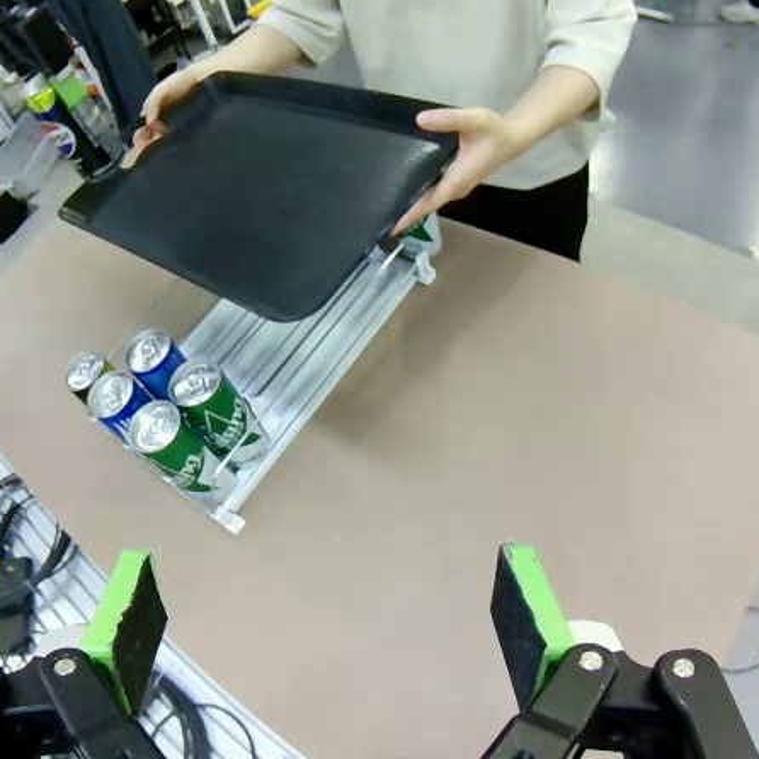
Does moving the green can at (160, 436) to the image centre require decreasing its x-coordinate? no
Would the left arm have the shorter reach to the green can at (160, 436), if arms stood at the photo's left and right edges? yes
